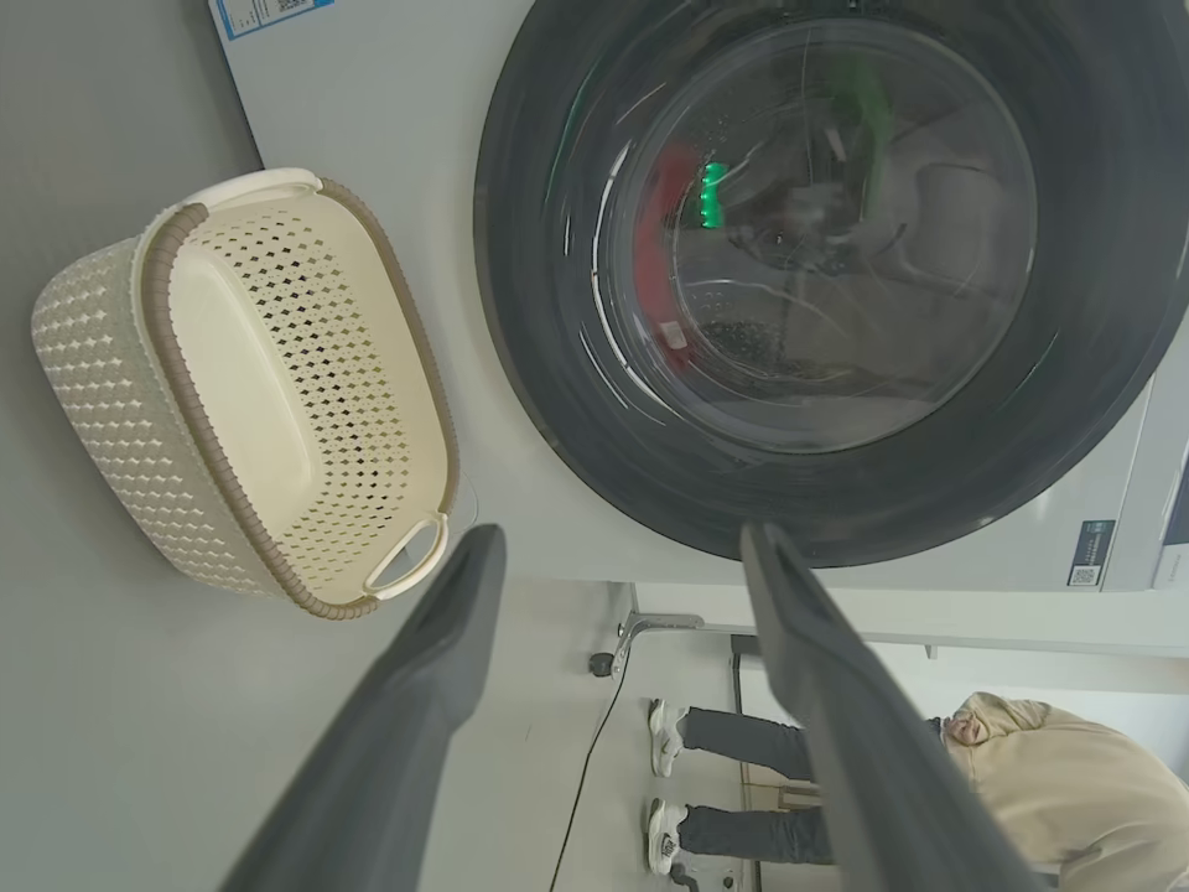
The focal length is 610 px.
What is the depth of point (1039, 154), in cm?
31.0
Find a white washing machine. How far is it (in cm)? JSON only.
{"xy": [884, 270], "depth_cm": 38.5}
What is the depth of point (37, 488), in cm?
31.2
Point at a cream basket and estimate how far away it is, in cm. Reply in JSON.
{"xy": [229, 338], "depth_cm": 41.8}
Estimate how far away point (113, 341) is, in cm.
27.4
